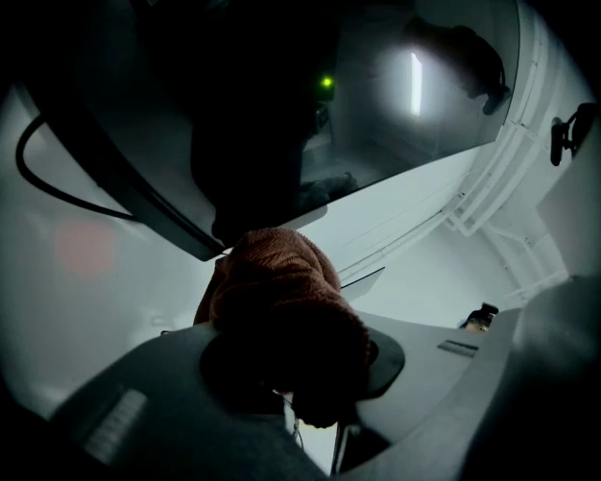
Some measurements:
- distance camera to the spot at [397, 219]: 0.88 meters
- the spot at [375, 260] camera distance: 1.32 meters
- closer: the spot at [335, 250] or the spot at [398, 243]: the spot at [335, 250]
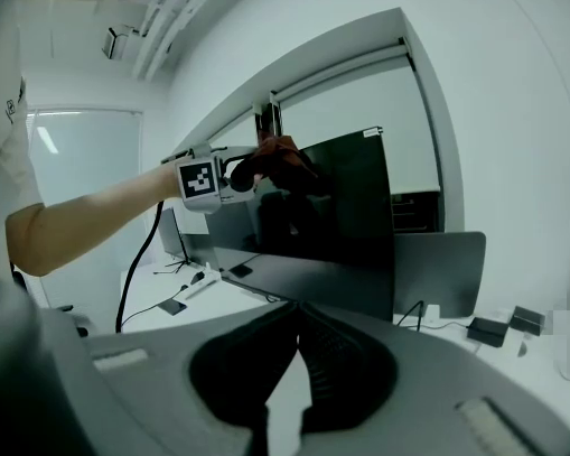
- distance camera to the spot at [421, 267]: 0.35 meters
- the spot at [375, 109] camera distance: 0.56 meters
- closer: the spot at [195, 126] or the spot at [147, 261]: the spot at [195, 126]
